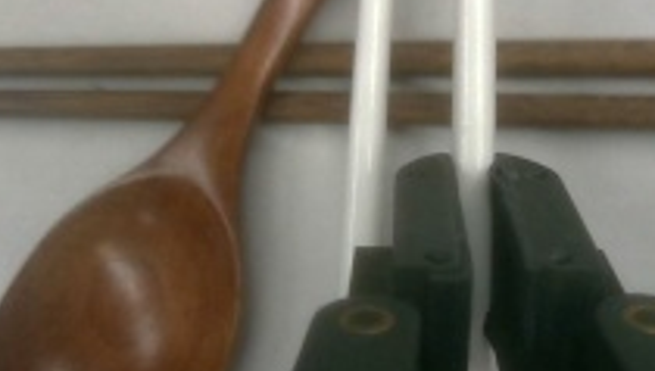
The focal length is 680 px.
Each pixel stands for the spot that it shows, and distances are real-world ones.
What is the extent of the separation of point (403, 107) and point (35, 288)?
0.07 m

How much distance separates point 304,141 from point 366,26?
2.6cm

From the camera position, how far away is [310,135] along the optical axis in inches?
5.24

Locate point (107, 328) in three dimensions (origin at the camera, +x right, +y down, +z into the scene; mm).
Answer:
(-36, 24, 119)

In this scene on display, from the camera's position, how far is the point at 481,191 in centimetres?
9.4

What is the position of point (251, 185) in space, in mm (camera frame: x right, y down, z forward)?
(-14, 0, 134)

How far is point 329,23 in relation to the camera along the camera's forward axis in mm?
133

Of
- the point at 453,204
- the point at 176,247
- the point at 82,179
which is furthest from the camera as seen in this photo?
the point at 82,179

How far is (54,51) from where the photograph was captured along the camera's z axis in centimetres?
13.8

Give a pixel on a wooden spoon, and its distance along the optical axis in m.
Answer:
(110, 316), 0.118 m

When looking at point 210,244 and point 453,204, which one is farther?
point 210,244

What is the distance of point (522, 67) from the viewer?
4.84 inches

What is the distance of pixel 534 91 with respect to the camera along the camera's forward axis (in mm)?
125

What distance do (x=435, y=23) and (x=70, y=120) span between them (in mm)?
75

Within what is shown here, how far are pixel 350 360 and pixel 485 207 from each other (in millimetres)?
39

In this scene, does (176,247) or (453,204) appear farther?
(176,247)

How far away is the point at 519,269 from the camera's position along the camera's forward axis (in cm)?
7.3

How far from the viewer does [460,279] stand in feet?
0.23
